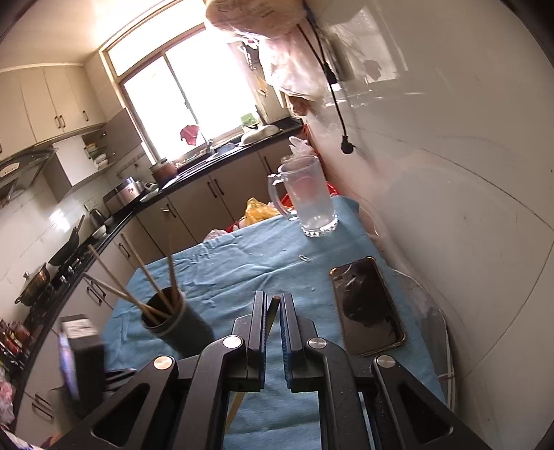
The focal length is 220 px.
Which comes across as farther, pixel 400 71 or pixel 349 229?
pixel 349 229

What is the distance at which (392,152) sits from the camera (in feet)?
1.270

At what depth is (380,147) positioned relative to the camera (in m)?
0.431

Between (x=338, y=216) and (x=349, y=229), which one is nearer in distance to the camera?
(x=349, y=229)

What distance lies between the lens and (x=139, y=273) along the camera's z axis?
0.648m

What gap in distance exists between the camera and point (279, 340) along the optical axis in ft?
0.947

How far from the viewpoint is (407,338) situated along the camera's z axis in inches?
8.34

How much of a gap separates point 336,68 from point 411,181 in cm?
31.3

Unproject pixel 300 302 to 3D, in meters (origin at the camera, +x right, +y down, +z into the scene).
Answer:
(0.038, 0.121, 0.334)

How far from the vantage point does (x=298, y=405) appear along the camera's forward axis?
0.196 meters

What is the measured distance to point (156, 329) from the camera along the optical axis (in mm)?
252

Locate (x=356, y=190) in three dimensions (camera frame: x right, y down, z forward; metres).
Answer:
(0.291, -0.129, 0.776)

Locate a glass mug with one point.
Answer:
[306, 197]

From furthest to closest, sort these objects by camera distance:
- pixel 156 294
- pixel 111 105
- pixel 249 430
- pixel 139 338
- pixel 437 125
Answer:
pixel 111 105
pixel 139 338
pixel 156 294
pixel 437 125
pixel 249 430

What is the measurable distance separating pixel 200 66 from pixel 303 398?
2302mm

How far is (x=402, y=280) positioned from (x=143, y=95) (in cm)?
247.6

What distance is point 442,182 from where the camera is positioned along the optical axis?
10.13 inches

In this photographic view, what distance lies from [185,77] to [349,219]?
2.068m
